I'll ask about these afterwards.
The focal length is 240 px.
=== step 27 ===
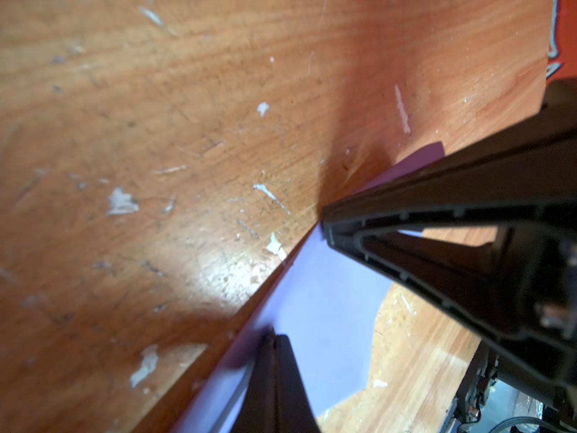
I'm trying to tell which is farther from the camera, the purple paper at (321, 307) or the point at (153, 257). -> purple paper at (321, 307)
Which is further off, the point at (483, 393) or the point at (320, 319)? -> point at (483, 393)
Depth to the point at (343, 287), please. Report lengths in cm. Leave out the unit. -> 12
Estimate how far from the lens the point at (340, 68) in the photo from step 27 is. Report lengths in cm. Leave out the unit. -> 10
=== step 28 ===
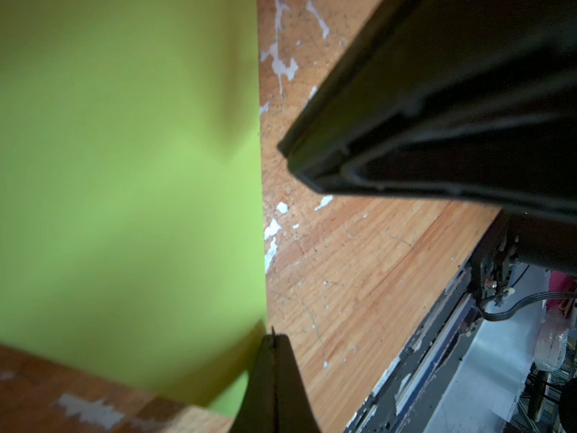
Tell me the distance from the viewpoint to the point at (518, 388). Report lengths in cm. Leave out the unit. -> 57
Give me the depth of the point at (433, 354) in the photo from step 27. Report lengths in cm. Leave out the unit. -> 22
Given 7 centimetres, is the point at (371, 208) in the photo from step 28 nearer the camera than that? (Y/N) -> N
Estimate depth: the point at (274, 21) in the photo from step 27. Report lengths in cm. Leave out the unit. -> 8
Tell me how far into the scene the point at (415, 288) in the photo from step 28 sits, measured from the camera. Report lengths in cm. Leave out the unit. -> 19
